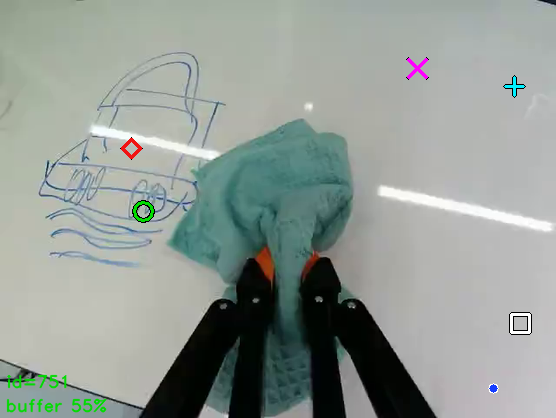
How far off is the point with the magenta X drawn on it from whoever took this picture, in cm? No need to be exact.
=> Around 25 centimetres.
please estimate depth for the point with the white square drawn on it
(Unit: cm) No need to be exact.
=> The point with the white square drawn on it sits about 19 centimetres away.
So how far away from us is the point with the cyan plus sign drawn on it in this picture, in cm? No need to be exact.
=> It's about 25 centimetres away.
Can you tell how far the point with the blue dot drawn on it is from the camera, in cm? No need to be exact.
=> Roughly 18 centimetres.
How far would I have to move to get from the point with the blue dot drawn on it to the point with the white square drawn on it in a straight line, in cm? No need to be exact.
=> Looks like 7 centimetres.
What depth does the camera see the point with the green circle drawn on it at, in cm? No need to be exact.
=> Roughly 22 centimetres.
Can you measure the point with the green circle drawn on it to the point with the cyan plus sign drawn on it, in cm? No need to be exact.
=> They're about 46 centimetres apart.
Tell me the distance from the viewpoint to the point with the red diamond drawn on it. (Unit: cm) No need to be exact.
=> The point with the red diamond drawn on it sits about 23 centimetres away.
